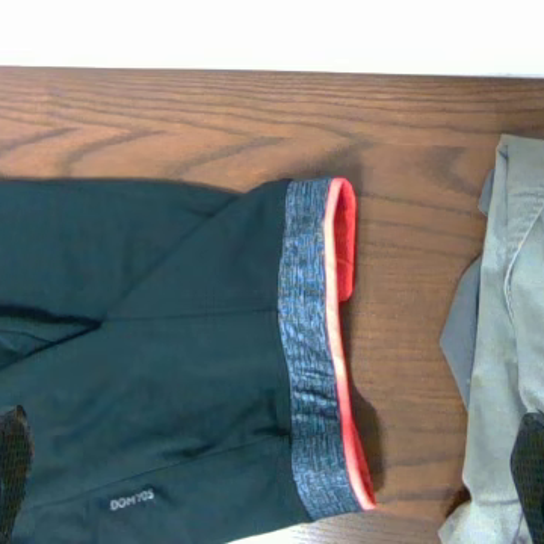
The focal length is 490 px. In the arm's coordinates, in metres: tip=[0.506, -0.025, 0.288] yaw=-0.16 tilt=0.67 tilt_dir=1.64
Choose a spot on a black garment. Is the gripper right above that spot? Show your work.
Black garment: pixel (120, 299)
Spot straight below the gripper: (338, 398)
Offset right in the picture ≈ -0.187 m
Offset up in the picture ≈ 0.080 m
Picture right, in the arm's axes = (cos(yaw), sin(yaw)) = (cos(-0.16), sin(-0.16)) = (0.987, -0.159)
Picture up, in the arm's axes = (-sin(yaw), cos(yaw)) = (0.159, 0.987)
Move = offset right * picture right + offset up * picture up = -0.187 * (0.987, -0.159) + 0.080 * (0.159, 0.987) = (-0.172, 0.109) m
Goal = tip + move = (0.506, -0.025) + (-0.172, 0.109) = (0.334, 0.084) m
Distance to move = sqrt((-0.172)^2 + 0.109^2) = 0.204 m
Lined up (within 0.02 m)? 0.204 >= 0.02, so no
